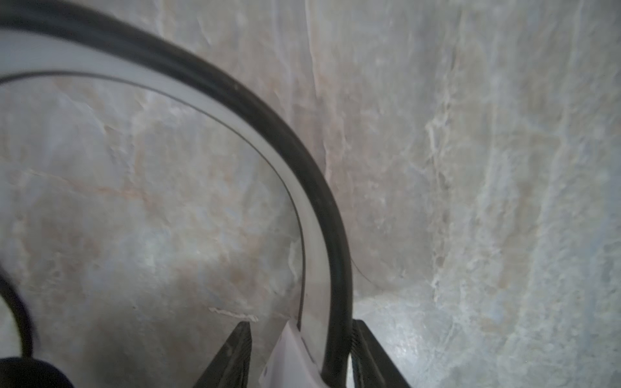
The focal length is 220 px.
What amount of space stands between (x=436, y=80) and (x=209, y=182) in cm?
11.1

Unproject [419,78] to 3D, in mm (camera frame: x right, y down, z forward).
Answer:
(51, -52, 93)

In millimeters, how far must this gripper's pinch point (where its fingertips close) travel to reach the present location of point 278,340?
26

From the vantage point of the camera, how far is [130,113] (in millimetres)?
109

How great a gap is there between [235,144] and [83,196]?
0.291ft

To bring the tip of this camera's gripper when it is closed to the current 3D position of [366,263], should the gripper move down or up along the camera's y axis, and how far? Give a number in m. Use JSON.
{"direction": "up", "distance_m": 0.026}

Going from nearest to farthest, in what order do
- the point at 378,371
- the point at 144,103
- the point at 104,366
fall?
the point at 378,371, the point at 144,103, the point at 104,366

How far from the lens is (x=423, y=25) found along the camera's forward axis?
9.1 cm

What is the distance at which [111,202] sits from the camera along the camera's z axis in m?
0.116

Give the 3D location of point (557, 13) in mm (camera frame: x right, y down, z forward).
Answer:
(100, -71, 85)

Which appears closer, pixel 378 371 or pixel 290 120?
pixel 378 371

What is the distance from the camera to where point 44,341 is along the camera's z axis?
0.132 meters

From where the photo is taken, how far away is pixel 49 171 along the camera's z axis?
11.7 cm

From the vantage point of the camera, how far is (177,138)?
108 millimetres

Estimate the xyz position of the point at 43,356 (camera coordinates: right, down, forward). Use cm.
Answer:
(-15.8, 8.5, 13.4)

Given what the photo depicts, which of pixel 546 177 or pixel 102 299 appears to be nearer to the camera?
pixel 546 177

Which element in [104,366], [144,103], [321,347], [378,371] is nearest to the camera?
[378,371]

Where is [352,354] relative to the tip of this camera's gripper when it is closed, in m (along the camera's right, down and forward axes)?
(0.022, 0.003, -0.008)

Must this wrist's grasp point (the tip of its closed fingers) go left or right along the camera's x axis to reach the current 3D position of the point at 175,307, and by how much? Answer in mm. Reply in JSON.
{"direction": "left", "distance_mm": 67}

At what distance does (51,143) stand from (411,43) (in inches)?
7.19

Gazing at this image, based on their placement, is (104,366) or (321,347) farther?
(104,366)

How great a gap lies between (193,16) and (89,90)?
0.064 metres

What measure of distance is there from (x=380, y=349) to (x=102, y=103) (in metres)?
0.161

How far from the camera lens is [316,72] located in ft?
0.319

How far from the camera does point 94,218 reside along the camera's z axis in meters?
0.118

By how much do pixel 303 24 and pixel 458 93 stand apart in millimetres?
72

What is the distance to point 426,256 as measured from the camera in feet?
0.334
